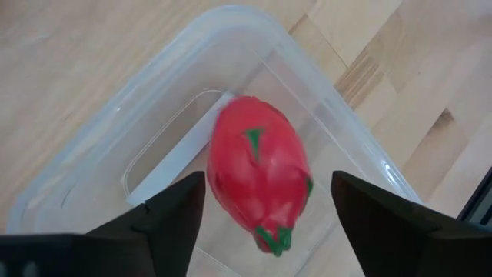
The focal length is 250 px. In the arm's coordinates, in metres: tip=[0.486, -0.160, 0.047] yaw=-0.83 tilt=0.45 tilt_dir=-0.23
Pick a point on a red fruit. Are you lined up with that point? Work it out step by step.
Red fruit: at (258, 176)
Spot straight below the gripper: (271, 184)
Gap right in the image ≈ -0.012 m
Gap up in the image ≈ 0.007 m
Image right, in the arm's axes = (cos(yaw), sin(yaw)) = (cos(-0.83), sin(-0.83)) = (0.675, -0.738)
Image up, in the arm's axes = (-sin(yaw), cos(yaw)) = (0.738, 0.675)
Move = gap right × image right + gap up × image up = -0.012 × (0.675, -0.738) + 0.007 × (0.738, 0.675) = (-0.003, 0.014) m
Goal = tip + move = (0.486, -0.160) + (-0.003, 0.014) = (0.483, -0.146) m
Distance to move = √((-0.003)² + 0.014²) = 0.014 m
Lined up (within 0.02 m)? 0.014 < 0.02, so yes
